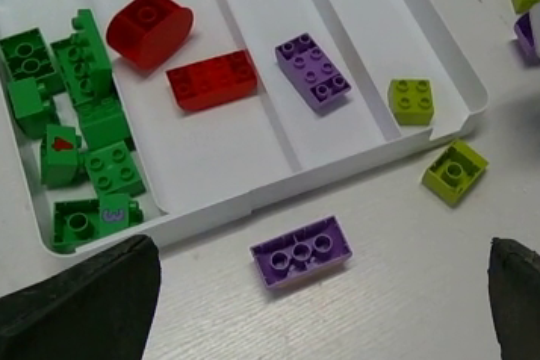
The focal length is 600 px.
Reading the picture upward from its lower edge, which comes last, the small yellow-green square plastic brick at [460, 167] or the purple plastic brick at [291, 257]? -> the small yellow-green square plastic brick
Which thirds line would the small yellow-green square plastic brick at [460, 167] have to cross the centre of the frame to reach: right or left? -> left
